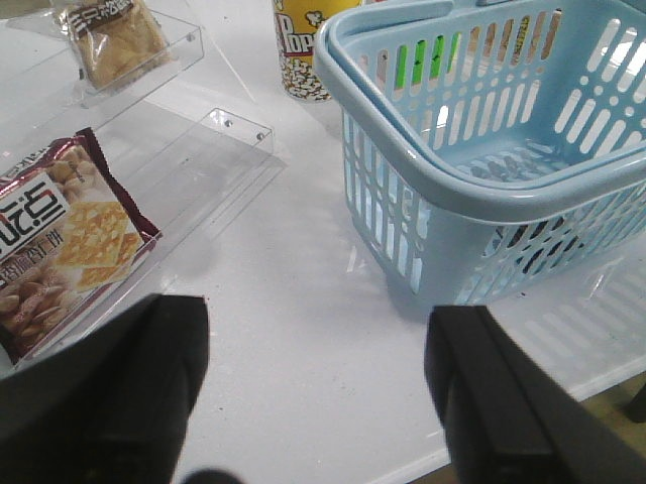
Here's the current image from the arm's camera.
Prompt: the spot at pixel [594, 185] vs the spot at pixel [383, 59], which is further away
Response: the spot at pixel [383, 59]

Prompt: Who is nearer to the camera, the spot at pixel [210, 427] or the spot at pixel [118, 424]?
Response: the spot at pixel [118, 424]

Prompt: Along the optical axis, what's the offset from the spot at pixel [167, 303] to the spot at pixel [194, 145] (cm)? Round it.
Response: 46 centimeters

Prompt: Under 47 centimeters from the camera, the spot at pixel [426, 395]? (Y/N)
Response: Y

